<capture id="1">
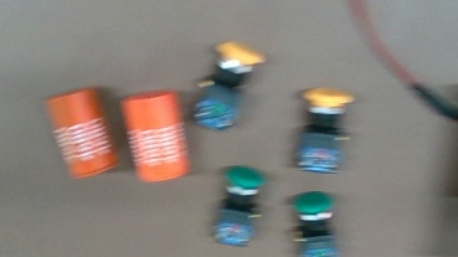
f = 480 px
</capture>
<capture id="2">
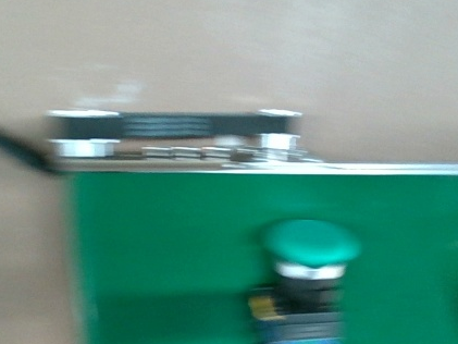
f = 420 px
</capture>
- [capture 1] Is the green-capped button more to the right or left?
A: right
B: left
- A
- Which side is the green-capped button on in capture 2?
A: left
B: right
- B
